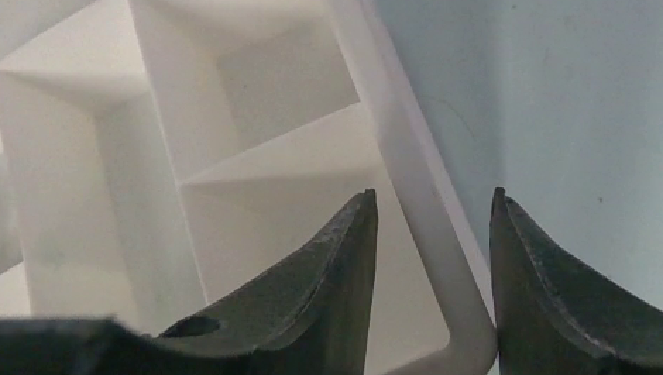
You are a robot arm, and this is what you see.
how far is it the surface at (x=226, y=248) to the surface at (x=500, y=141)
In mm, please. 269 mm
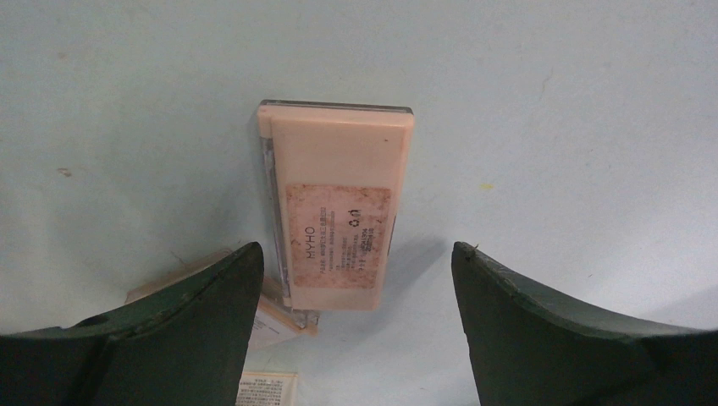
how far is it the surface at (x=687, y=85) to the surface at (x=292, y=342)
In mm, please. 218 mm
